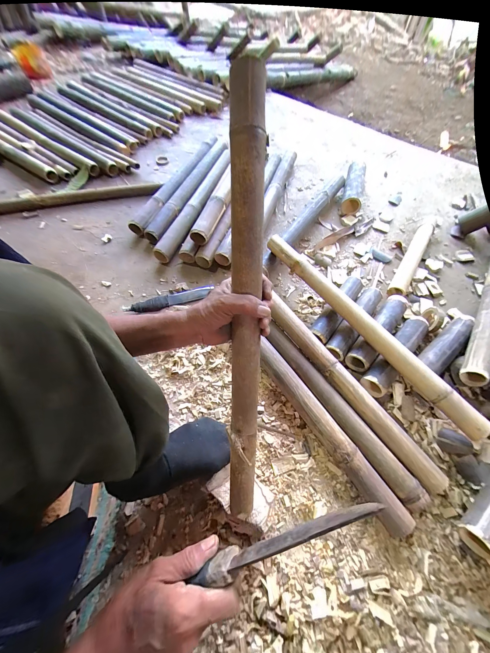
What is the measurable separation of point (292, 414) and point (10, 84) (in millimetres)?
2032

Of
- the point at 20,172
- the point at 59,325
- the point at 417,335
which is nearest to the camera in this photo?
the point at 59,325

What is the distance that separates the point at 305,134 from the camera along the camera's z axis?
3.779ft

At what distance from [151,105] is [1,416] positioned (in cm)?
158.3

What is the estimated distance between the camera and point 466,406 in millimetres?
468

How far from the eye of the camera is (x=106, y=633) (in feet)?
0.736

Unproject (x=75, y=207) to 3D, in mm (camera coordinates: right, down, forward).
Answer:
(-612, -430, 861)

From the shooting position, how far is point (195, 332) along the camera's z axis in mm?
350

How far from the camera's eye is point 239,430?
0.384 m

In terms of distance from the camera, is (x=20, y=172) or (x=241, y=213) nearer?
(x=241, y=213)

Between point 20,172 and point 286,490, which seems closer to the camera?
point 286,490

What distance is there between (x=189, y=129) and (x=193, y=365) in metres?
1.193

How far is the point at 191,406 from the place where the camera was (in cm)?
57.3

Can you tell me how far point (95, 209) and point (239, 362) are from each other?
87.9 cm

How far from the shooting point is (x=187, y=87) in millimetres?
1232

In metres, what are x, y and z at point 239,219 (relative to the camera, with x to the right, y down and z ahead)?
(-0.007, -0.142, 0.317)

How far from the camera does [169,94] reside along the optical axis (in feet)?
3.943

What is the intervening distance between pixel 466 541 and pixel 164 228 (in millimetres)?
1029

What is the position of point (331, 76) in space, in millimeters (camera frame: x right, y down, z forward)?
(609, -1757, 1677)

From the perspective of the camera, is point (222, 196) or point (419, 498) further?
point (222, 196)

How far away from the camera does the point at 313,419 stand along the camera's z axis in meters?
0.521

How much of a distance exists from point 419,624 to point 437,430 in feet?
1.102

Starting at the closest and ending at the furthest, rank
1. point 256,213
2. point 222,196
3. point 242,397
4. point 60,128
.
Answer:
point 256,213 < point 242,397 < point 222,196 < point 60,128
